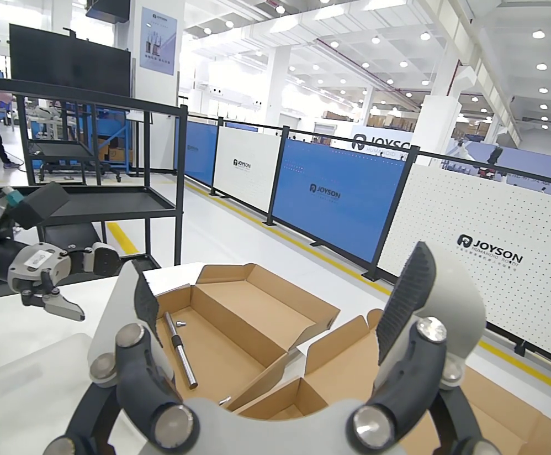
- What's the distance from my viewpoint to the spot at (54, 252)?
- It's roughly 0.37 m from the lens.
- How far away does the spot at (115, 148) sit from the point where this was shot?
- Estimated at 3.52 m.
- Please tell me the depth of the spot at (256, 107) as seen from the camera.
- The camera is 5.91 m from the spot at (256, 107).
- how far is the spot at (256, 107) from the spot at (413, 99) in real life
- I'd say 3.43 m.
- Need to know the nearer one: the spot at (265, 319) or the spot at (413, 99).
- It looks like the spot at (265, 319) is nearer.
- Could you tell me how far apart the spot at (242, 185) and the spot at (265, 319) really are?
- Close to 2.71 m.
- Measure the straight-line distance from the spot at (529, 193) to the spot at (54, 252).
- Around 1.92 m.
